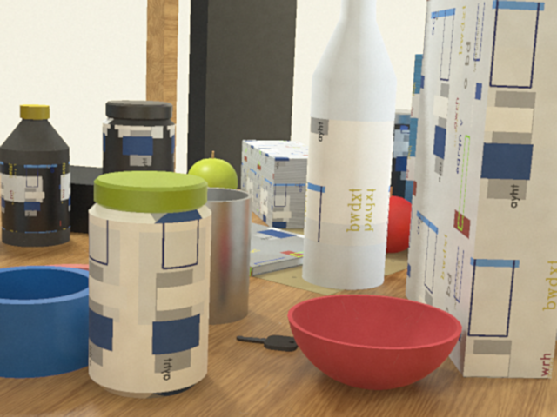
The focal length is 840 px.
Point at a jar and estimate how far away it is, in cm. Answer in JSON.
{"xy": [149, 282], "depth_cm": 48.3}
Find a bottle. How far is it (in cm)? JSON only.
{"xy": [35, 182], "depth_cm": 84.7}
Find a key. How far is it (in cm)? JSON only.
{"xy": [273, 342], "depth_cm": 59.8}
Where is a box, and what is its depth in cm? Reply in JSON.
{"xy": [276, 181], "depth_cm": 98.3}
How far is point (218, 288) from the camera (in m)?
0.64
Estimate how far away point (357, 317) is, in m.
0.60
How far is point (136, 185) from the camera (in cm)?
48.2
